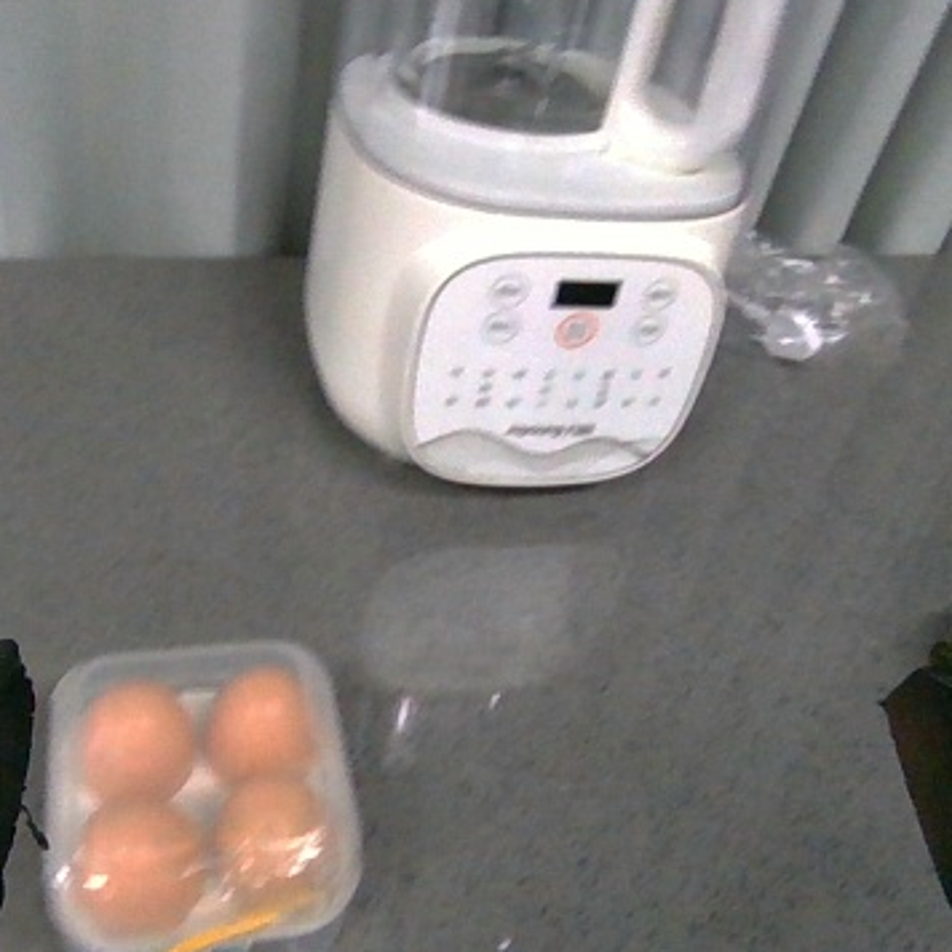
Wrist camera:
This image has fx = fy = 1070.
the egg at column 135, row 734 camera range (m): 0.358
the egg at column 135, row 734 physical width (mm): 37
